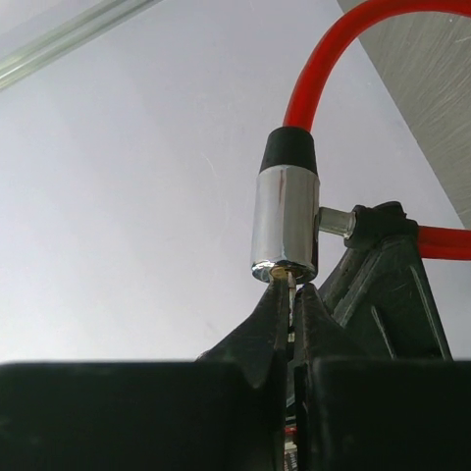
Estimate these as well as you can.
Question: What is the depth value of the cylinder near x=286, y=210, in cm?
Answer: ~15.0 cm.

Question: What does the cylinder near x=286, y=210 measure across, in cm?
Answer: ~2.3 cm.

